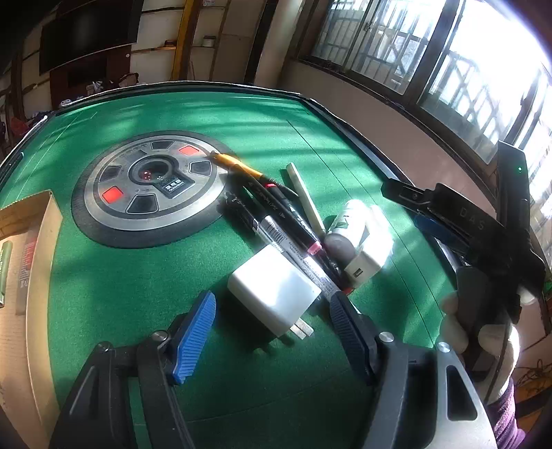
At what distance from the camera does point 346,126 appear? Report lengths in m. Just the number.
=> 0.492
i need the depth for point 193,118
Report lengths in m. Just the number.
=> 0.337
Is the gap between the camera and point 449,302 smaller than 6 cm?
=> no
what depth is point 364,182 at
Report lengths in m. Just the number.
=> 0.339
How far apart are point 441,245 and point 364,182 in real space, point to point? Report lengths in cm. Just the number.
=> 18.2
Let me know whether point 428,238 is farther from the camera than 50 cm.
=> no
